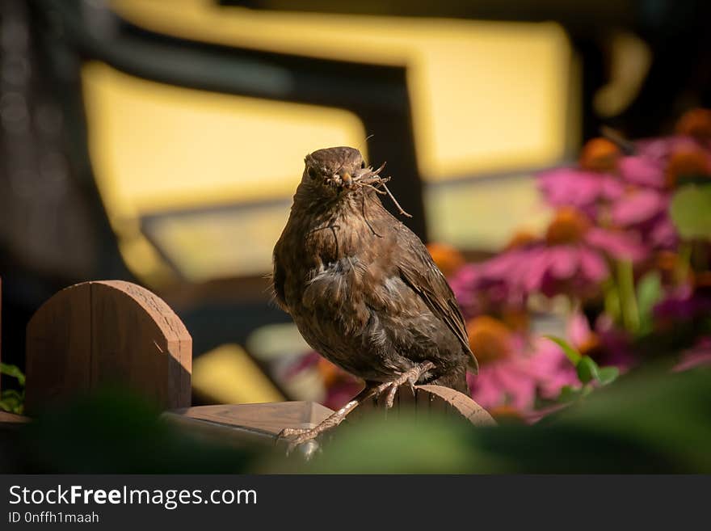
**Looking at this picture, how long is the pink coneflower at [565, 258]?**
9.5 cm

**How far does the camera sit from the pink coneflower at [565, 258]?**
89.3 cm

